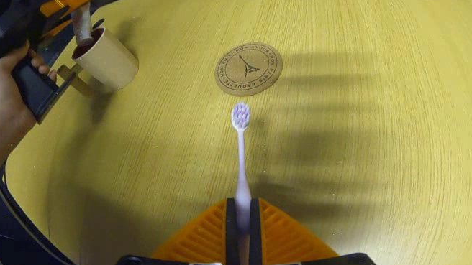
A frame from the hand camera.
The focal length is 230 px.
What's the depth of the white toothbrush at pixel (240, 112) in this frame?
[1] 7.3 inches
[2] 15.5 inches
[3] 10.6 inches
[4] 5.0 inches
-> [1]
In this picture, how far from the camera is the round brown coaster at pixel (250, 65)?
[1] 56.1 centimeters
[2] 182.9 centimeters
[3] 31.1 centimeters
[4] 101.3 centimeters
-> [3]
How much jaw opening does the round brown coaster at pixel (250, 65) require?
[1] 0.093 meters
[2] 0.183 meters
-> [1]
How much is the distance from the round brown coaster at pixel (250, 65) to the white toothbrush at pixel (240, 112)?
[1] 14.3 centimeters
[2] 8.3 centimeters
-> [1]
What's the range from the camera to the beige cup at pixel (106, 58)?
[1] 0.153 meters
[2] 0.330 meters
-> [2]
